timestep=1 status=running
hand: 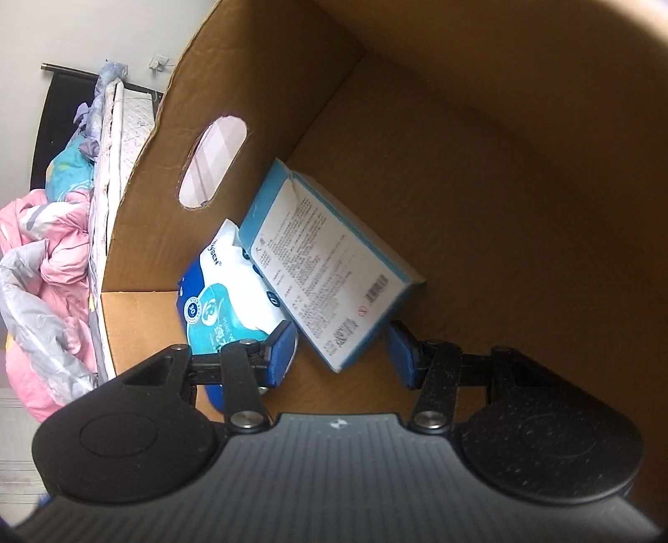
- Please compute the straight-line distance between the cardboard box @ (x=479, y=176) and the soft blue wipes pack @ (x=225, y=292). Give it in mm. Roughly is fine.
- 157 mm
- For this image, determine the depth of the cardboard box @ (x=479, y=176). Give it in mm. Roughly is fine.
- 130 mm
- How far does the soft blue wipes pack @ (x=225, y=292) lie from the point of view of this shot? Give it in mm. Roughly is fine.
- 184 mm
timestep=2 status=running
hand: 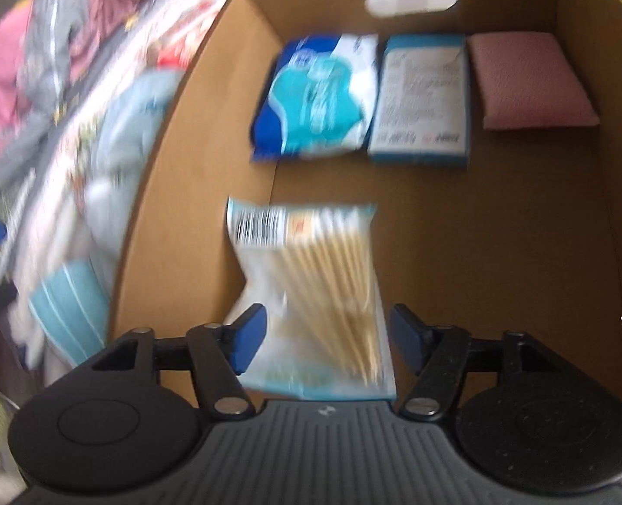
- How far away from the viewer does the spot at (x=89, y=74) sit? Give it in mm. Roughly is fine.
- 551 mm
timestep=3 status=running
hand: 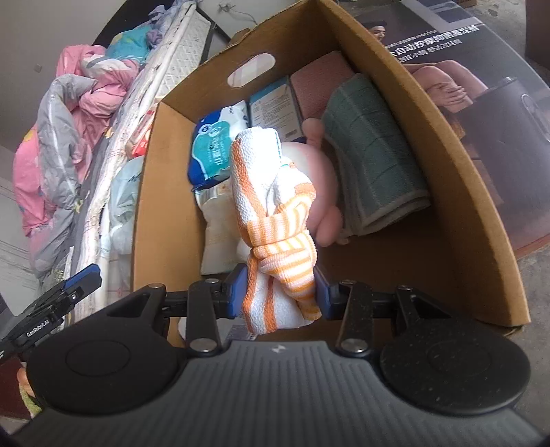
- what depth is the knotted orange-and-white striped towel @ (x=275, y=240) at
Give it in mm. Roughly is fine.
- 123 mm
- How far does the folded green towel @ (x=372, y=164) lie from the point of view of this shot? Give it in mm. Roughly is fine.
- 202 mm
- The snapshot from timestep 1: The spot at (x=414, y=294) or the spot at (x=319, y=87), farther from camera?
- the spot at (x=319, y=87)
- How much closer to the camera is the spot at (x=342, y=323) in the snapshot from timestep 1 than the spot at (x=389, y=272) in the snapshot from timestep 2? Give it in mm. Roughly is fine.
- 53 mm
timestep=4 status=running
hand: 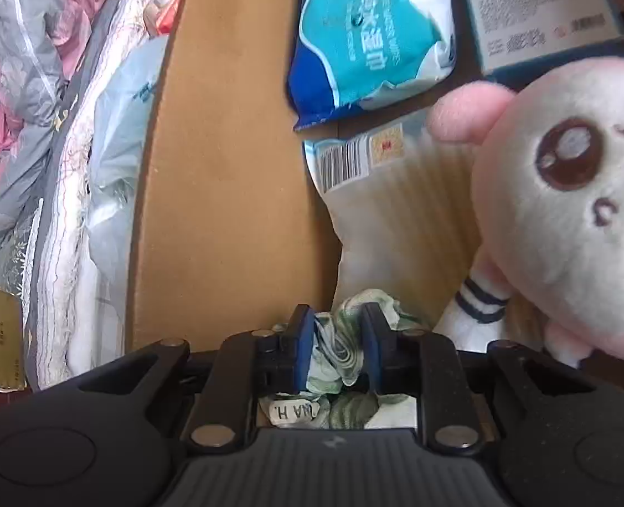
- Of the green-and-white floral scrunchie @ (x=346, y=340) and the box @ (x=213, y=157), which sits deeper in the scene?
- the box
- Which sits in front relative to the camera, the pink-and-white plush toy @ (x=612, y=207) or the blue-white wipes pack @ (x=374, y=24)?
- the pink-and-white plush toy
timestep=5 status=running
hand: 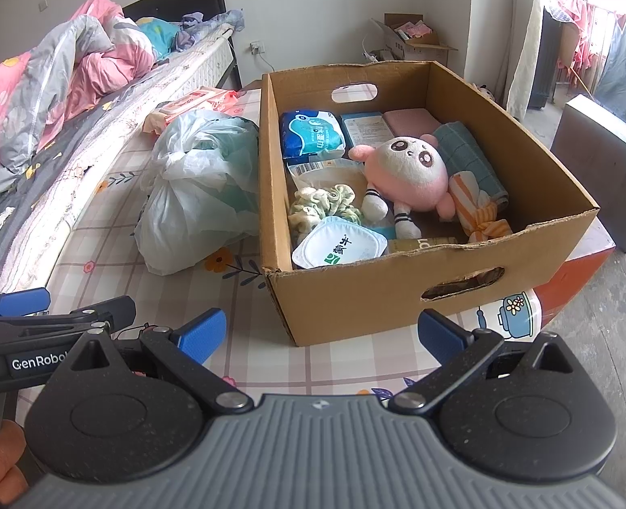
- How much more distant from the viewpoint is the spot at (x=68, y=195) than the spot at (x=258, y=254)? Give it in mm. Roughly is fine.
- 52 mm
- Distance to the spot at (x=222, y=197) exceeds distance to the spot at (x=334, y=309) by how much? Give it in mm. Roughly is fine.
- 83 mm
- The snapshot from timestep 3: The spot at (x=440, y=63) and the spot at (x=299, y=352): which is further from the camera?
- the spot at (x=440, y=63)
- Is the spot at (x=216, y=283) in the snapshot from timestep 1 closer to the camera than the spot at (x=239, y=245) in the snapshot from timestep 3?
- yes
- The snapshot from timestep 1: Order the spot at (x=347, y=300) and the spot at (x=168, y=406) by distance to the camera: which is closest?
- the spot at (x=168, y=406)
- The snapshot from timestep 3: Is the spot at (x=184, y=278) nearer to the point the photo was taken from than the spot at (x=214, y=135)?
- yes
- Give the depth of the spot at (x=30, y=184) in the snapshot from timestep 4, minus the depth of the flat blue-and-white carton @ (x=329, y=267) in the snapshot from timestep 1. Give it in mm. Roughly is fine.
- 803 mm
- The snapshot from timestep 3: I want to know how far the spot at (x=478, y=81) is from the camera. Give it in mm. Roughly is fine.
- 255 mm
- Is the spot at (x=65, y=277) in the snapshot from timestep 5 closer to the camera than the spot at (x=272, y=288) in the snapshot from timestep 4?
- no
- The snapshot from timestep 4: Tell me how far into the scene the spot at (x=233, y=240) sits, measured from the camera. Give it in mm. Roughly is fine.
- 179 mm
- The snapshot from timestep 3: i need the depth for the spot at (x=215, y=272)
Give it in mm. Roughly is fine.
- 285 mm
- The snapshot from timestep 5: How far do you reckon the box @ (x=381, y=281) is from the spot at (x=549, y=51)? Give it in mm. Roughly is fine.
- 2015 mm
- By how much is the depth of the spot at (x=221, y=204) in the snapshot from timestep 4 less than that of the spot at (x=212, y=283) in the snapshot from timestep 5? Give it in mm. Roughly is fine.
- 145 mm
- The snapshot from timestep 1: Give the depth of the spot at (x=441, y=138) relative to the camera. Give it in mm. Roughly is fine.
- 142 mm
